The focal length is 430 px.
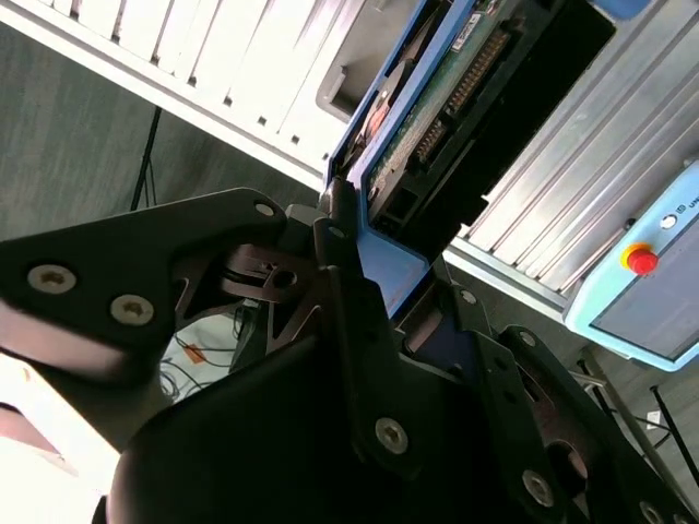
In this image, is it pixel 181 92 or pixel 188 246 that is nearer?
pixel 188 246

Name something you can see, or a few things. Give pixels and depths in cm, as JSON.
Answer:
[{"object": "red button", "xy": [641, 261], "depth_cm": 48.3}, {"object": "disk", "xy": [437, 104], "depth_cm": 12.1}]

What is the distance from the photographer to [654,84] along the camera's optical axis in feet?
1.449

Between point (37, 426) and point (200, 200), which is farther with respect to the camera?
point (200, 200)

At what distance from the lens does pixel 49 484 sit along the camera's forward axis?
29.5cm

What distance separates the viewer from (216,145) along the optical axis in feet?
4.307

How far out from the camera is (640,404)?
1.890 m

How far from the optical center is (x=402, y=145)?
5.38 inches

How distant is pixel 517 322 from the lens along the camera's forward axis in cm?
164.7

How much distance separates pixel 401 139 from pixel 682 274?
1.806 feet

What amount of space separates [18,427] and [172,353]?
163.1 centimetres

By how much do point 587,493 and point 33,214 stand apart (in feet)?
5.841

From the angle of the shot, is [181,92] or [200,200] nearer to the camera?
[200,200]

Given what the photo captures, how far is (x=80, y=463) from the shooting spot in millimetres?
66

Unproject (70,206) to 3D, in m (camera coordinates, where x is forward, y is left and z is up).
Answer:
(1.437, 0.933, 0.177)

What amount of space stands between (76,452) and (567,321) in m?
0.586

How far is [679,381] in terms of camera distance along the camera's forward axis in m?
1.818

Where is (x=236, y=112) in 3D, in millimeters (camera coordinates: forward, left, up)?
(459, 119, 157)
